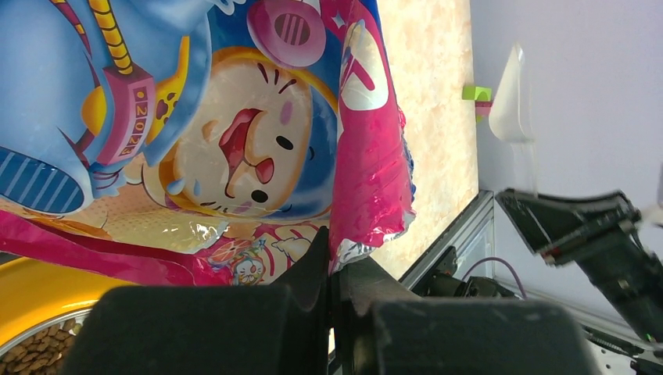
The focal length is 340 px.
Order pixel x=389, y=219 and pixel x=88, y=105 by distance to the camera: which is closest? -> It's pixel x=389, y=219.
Which is closest to the camera between pixel x=521, y=265 and pixel x=336, y=264? -> Pixel x=336, y=264 is the nearer one.
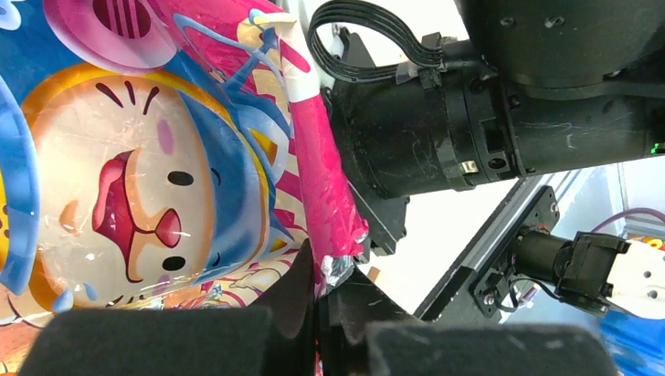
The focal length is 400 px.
Order pixel x=547, y=349 and pixel x=53, y=258 by distance to the camera: which is closest? -> It's pixel x=547, y=349.
Which is closest to the camera between pixel x=335, y=249 and pixel x=575, y=265? -> Pixel x=335, y=249 is the nearer one.
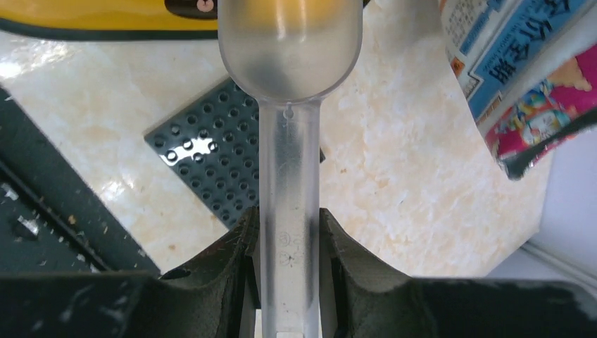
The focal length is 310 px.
Order pixel x=318, y=58 and pixel x=247, y=110 by distance to the camera: which is closest? -> It's pixel x=318, y=58.
Which is closest to the camera between pixel x=314, y=63 and pixel x=122, y=199? -> Pixel x=314, y=63 is the nearer one.
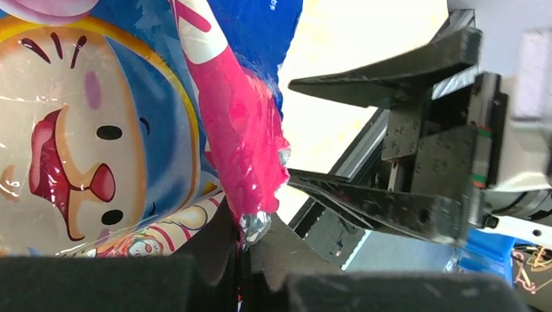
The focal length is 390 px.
Order pixel x=506, y=69 and pixel x=503, y=160 by distance to the camera: which is closest? -> It's pixel x=503, y=160.
Which is closest to the camera between pixel x=59, y=165 and pixel x=197, y=69? -> Pixel x=197, y=69 is the nearer one.
